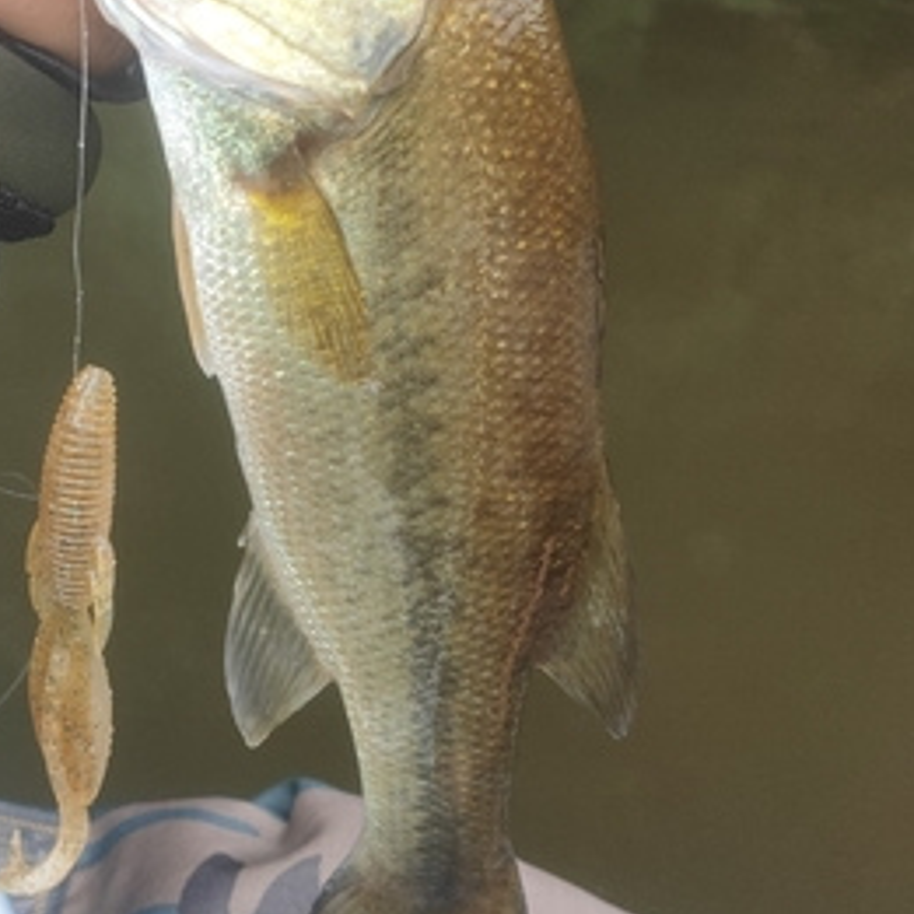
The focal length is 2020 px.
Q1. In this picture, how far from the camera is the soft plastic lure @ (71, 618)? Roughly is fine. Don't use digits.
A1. Three hundred thirty-four millimetres.

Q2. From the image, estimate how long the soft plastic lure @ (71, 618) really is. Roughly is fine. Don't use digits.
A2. Eighty-six millimetres.

